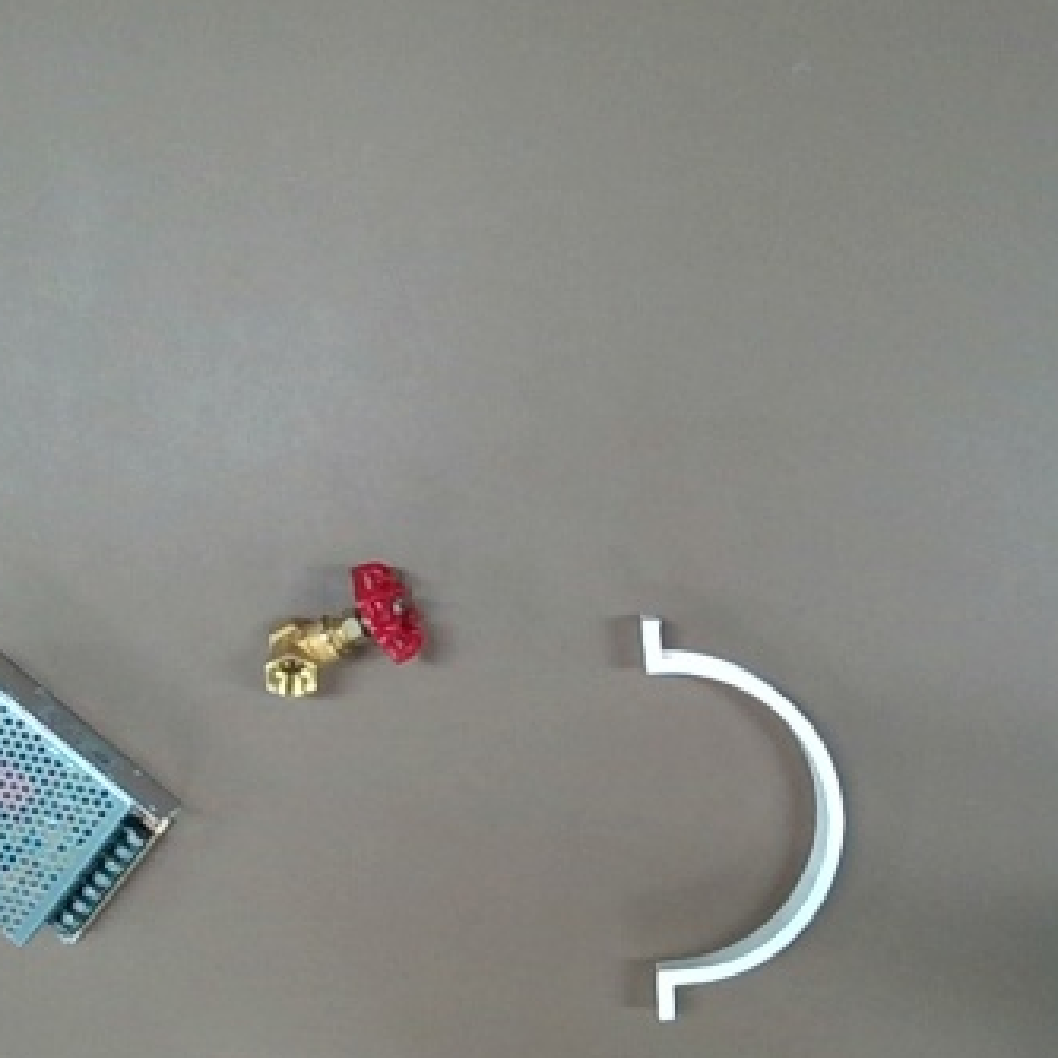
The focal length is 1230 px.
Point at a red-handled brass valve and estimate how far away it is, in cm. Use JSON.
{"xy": [384, 616], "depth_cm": 56.8}
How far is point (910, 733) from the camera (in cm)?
60.0
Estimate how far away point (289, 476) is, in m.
0.607
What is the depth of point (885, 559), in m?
0.590
